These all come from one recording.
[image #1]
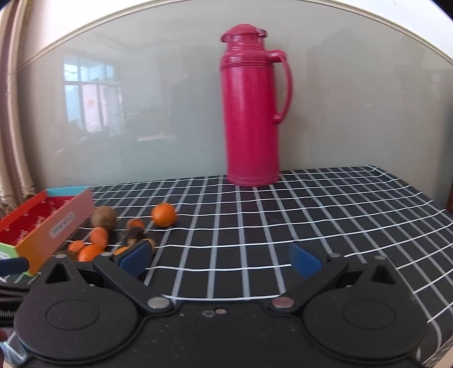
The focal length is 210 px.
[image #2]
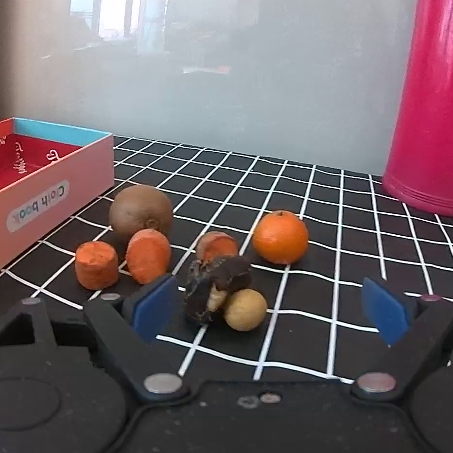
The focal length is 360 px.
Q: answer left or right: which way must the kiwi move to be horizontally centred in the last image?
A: Right
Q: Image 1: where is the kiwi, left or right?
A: Left
